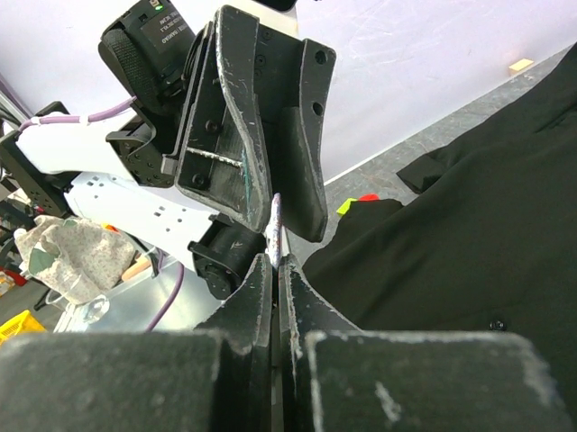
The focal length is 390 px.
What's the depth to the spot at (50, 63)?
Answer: 0.631 meters
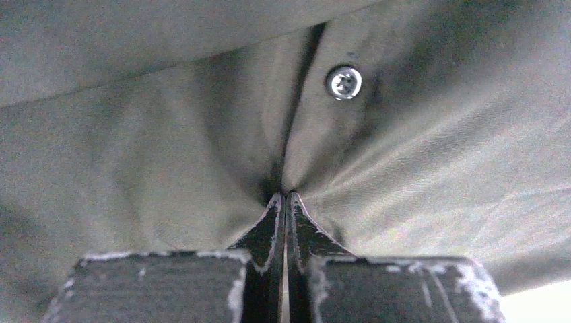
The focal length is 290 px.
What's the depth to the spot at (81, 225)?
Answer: 0.139 meters
